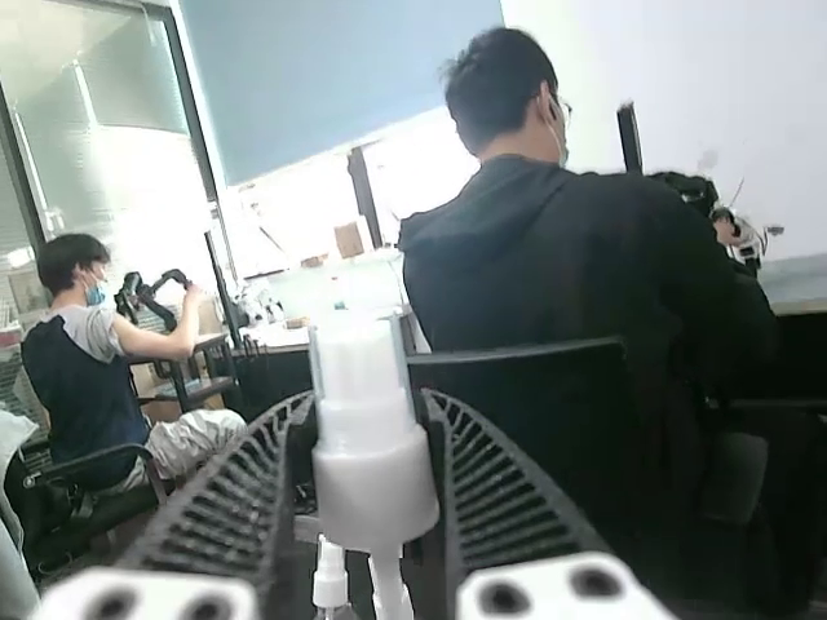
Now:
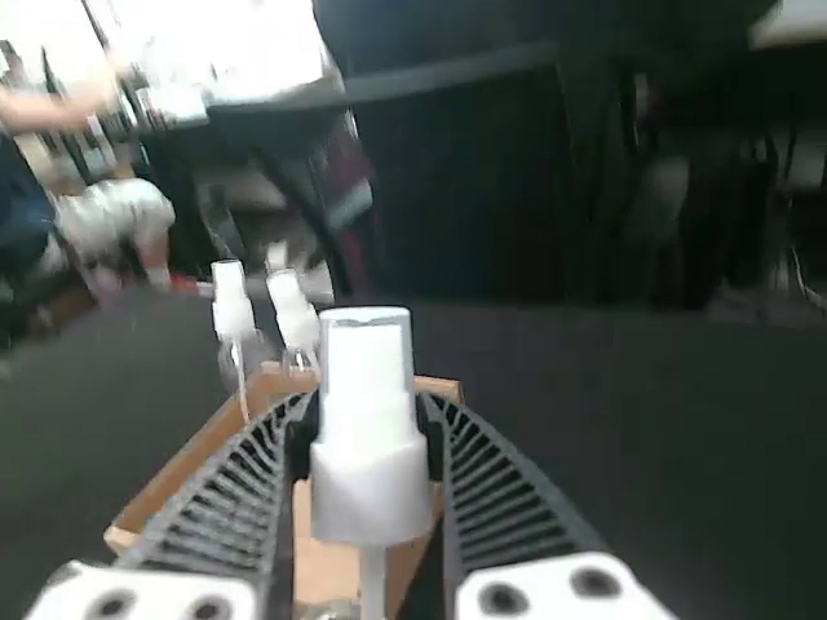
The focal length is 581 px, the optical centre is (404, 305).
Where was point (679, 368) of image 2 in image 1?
out of view
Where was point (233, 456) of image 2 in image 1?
on the gripper
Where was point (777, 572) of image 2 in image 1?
out of view
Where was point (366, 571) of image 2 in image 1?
moved
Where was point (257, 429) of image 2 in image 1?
on the gripper
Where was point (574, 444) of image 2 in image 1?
out of view
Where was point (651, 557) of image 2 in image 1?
out of view
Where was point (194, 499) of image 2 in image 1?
on the gripper
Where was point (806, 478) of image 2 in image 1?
out of view
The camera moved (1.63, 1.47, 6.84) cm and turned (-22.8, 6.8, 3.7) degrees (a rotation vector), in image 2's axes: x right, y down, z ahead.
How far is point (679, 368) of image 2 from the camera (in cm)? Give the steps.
Same point in image 1: out of view, so can't triangulate
Depth by eye ~ 37.2 cm
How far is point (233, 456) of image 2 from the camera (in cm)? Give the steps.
Same point in image 1: it moves with the camera, so can't triangulate
Depth by eye ~ 10.7 cm
